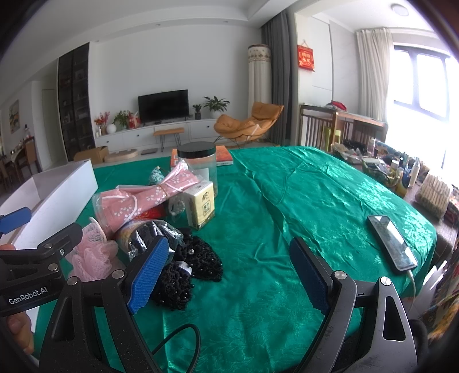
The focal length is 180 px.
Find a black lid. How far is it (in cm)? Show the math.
Location: (200, 149)
Edges: (177, 151), (215, 148)
Size in the image = √((215 - 177)² + (151 - 148)²) = 38 px
True size ≈ 7.7 cm
Distance from the camera = focal length · true size / size in the image = 180 · 7.7 / 38 = 36.5 cm
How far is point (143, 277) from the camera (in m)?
0.074
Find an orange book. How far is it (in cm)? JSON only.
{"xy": [223, 157], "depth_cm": 57.5}
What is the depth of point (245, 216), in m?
0.334
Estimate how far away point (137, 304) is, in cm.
6.1
